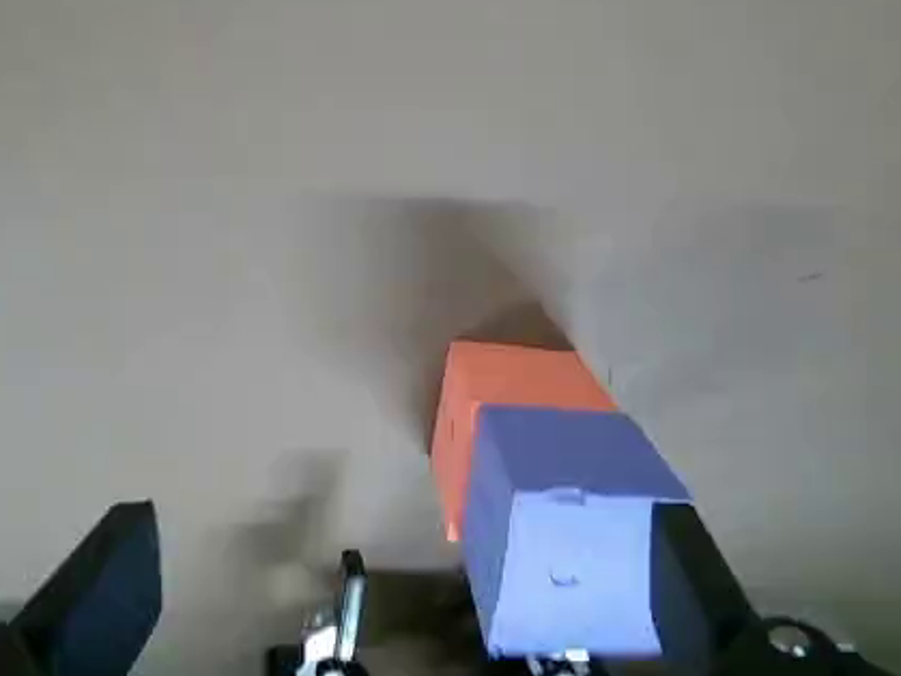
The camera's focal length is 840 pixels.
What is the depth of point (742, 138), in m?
0.360
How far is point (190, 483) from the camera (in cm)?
35.7
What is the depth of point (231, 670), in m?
0.381
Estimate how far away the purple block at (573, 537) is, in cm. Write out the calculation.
True size ≈ 7.6 cm
Endpoints: (566, 648), (583, 412)
Apparent size = √((583 − 566)² + (648 − 412)²) = 237 px
Distance from the camera = focal length × true size / apparent size = 840 × 7.6 / 237 = 26.9 cm
